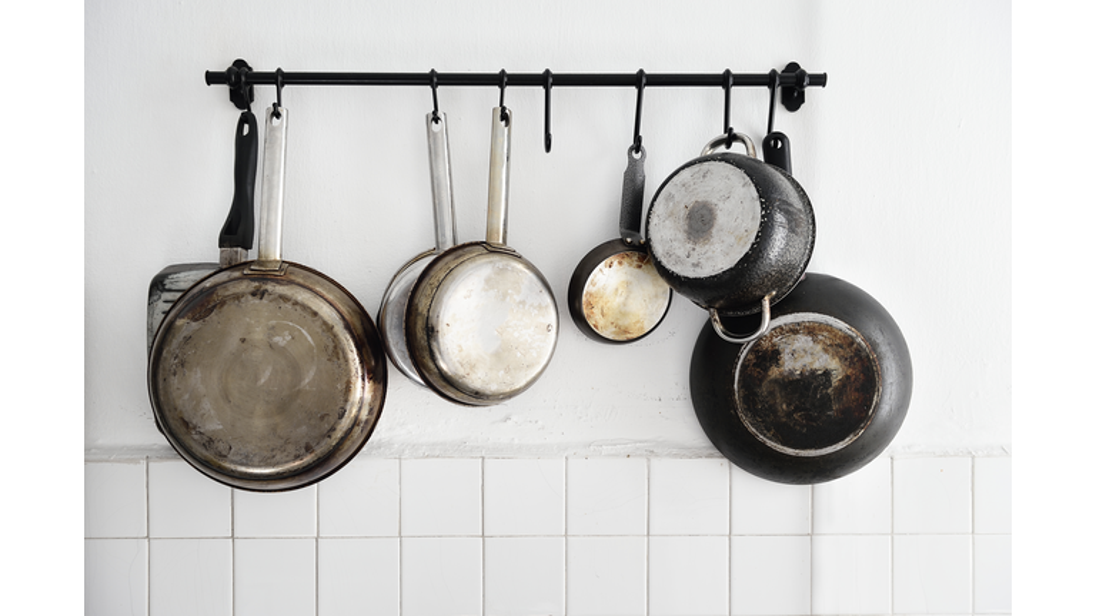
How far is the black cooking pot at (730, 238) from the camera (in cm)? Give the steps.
Opposite edges: (672, 172), (790, 292)
Real size: about 22.1 cm
Apparent size = sqrt((790 - 672)^2 + (292 - 172)^2) = 168 px
Focal length: about 540 px
Distance = focal length * real size / apparent size = 540 * 22.1 / 168 = 71.0 cm
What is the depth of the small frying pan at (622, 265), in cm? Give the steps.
Opposite edges: (645, 152), (571, 317)
Real size: about 26.7 cm
Apparent size = sqrt((645 - 571)^2 + (317 - 152)^2) = 181 px
Distance = focal length * real size / apparent size = 540 * 26.7 / 181 = 79.7 cm
